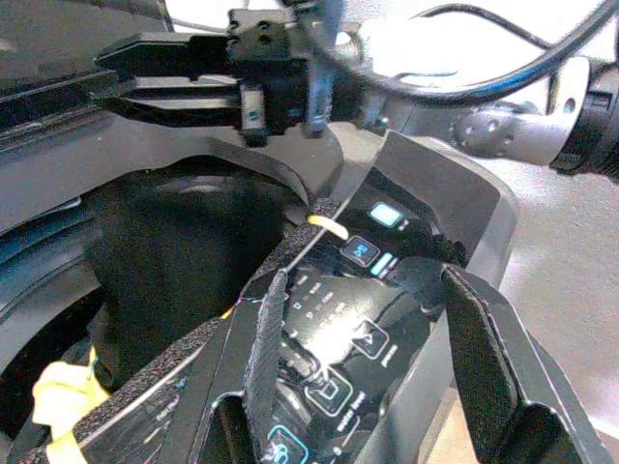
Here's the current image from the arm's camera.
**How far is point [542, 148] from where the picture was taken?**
21.1 centimetres

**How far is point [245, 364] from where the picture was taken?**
7.4 centimetres

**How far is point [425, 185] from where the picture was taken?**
28.1 centimetres

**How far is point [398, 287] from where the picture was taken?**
21.2 centimetres

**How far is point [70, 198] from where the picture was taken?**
38.9 centimetres

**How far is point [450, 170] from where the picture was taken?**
29.4 centimetres

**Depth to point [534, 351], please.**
7.4 centimetres

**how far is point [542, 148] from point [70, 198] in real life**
40.7 centimetres

